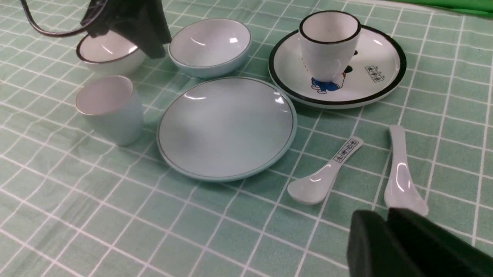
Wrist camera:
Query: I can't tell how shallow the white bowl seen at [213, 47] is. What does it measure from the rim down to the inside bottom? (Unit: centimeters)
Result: 3.8
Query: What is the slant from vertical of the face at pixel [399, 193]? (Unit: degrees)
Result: 89
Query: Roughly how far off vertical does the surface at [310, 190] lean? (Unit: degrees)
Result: 70
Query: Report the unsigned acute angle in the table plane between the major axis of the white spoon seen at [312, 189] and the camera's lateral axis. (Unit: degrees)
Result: 41
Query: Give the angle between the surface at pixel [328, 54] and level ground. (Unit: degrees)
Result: 78
